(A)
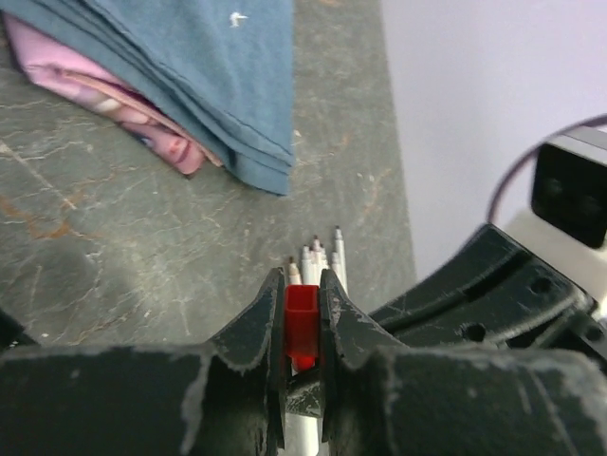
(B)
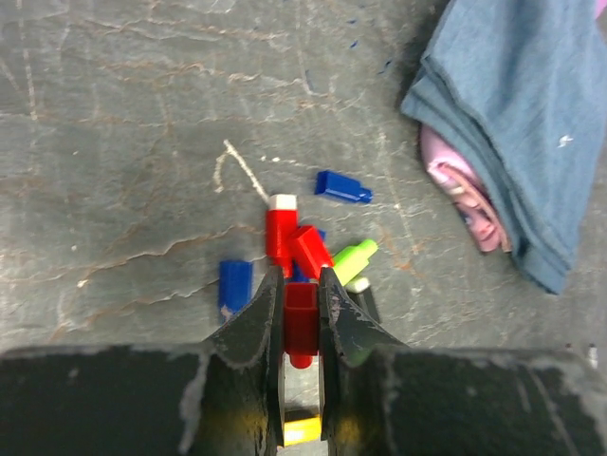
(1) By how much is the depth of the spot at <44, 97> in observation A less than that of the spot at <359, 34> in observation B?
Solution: 56 millimeters.
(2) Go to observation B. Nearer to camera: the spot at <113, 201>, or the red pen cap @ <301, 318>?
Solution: The red pen cap @ <301, 318>.
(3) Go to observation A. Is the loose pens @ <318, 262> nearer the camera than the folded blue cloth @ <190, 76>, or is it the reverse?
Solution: The folded blue cloth.
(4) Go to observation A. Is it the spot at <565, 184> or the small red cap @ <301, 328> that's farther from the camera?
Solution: The spot at <565, 184>.
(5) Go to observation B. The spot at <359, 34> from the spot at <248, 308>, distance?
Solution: 190 millimeters.
